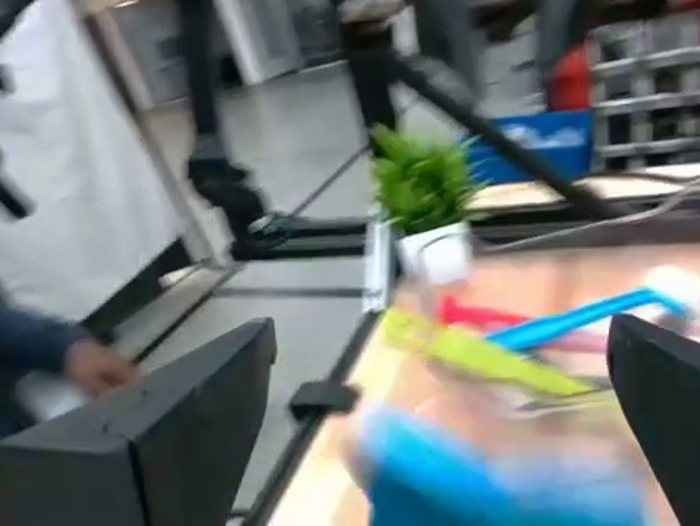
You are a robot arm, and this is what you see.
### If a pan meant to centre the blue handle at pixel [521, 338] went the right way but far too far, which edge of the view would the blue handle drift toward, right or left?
Left.

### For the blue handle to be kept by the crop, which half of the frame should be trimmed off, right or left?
Left.

